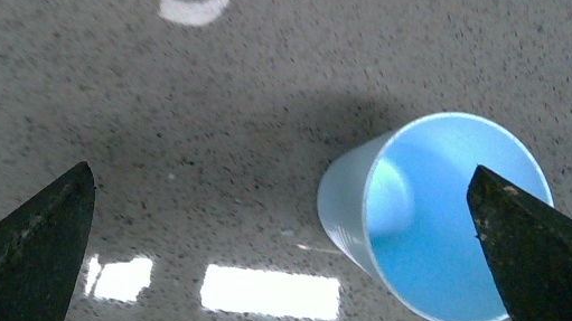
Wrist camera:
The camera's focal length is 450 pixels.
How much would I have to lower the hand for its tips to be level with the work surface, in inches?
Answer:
5.5 inches.
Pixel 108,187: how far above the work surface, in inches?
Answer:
0.0 inches.
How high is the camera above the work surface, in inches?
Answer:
9.5 inches.
